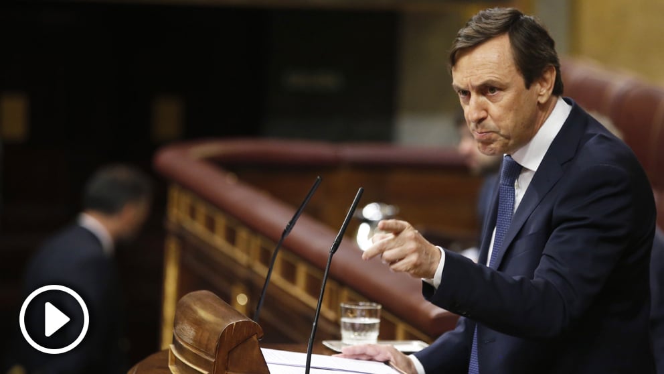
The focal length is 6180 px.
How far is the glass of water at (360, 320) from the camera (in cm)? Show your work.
Edge pixels: (360, 301), (360, 344)
Real span parallel to the image plane: about 7.8 cm
Span in the image = 344 - 301 = 43 px
Distance = focal length * real span / span in the image = 6180 * 7.8 / 43 = 1121.0 cm
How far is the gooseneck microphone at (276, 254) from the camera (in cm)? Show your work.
Edge pixels: (316, 177), (251, 318)
Real span parallel to the image plane: about 27.8 cm
Span in the image = sqrt((316 - 251)^2 + (318 - 177)^2) = 155 px
Distance = focal length * real span / span in the image = 6180 * 27.8 / 155 = 1108.4 cm
